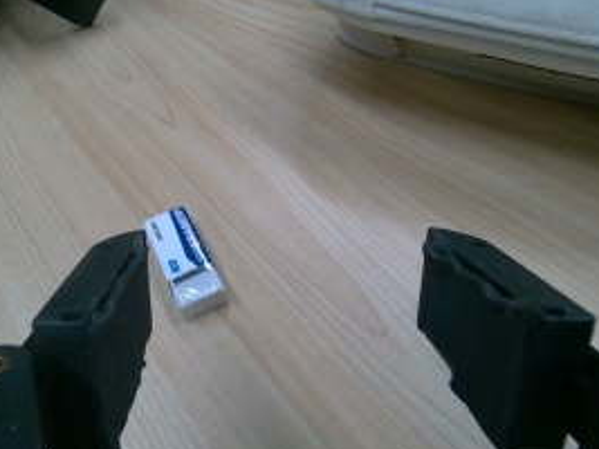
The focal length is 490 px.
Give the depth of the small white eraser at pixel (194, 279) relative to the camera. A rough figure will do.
About 17 centimetres.
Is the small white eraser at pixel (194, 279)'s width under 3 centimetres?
Yes.
